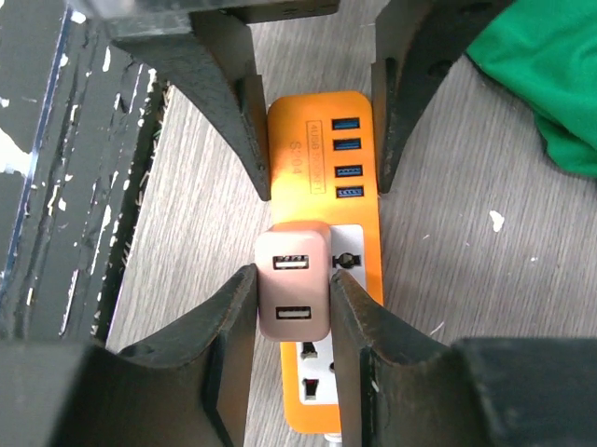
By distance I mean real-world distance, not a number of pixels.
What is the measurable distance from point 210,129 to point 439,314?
16.0 cm

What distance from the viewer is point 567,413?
0.030 metres

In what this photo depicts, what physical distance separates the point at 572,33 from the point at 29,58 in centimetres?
29.0

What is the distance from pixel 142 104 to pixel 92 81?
3.3cm

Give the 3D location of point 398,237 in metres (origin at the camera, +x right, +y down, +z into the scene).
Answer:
(0.053, 0.008, 0.215)

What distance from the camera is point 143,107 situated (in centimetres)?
23.2

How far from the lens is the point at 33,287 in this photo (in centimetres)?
23.4

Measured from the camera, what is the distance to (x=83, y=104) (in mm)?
235

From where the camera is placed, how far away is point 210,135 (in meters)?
0.227

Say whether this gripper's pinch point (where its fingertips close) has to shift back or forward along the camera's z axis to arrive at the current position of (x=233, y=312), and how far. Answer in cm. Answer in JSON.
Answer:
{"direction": "back", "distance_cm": 5.0}

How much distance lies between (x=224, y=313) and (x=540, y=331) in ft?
0.598

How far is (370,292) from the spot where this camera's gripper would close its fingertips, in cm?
5.1

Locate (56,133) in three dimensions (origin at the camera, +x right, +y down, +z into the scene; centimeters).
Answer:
(-14.1, -5.3, 23.5)

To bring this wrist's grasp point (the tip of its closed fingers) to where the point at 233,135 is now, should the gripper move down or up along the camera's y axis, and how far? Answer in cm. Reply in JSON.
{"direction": "up", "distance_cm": 5.3}

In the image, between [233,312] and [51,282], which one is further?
[51,282]

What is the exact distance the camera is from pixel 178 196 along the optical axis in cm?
22.8

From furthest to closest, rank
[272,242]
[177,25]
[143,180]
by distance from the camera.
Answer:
[143,180]
[272,242]
[177,25]

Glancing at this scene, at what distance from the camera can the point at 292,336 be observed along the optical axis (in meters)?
0.140

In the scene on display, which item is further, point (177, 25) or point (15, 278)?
point (15, 278)

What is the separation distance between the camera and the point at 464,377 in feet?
0.110

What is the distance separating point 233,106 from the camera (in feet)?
0.453

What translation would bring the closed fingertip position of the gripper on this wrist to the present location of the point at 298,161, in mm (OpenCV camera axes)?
(2, -48, 37)

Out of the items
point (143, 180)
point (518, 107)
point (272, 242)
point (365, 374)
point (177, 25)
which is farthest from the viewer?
point (143, 180)

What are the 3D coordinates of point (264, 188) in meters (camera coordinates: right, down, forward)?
(-0.016, -0.016, 0.187)

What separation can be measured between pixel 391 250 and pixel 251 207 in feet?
0.260

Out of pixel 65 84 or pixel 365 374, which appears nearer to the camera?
pixel 365 374

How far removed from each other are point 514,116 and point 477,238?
6.7 cm
